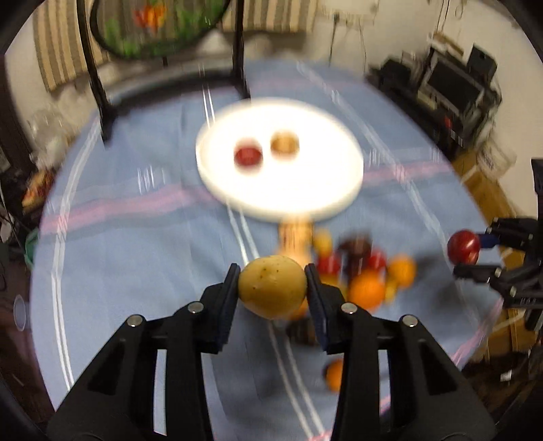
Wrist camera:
distant one of the yellow-brown pear, the red fruit @ column 248, row 156	the red fruit
width across the yellowish fruit @ column 285, row 144	4 cm
nearer item, the blue striped cloth vs the white round plate	the blue striped cloth
